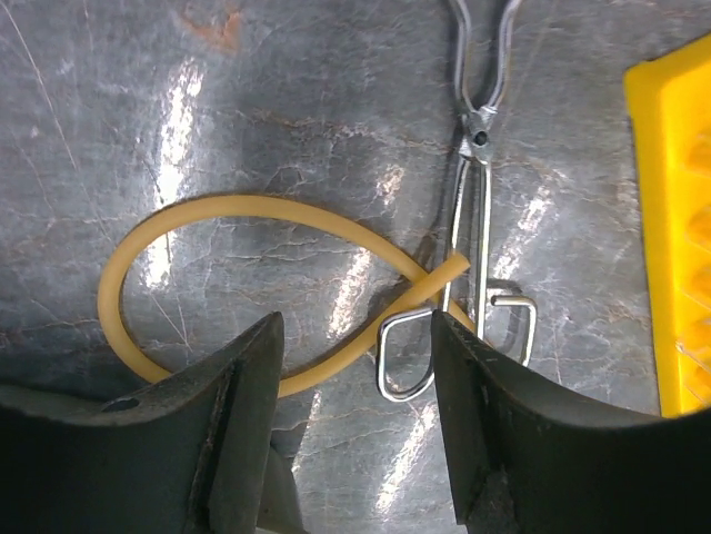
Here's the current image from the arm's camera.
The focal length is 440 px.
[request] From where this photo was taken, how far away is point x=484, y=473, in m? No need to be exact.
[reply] Around 0.08 metres.
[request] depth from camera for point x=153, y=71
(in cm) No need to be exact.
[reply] Around 14 centimetres.
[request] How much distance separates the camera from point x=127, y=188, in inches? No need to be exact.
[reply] Around 6 inches.
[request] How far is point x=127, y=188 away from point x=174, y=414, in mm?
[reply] Around 110 millimetres.
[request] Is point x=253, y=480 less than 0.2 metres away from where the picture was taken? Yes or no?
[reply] Yes.
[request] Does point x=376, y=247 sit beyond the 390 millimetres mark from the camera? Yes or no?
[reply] No.
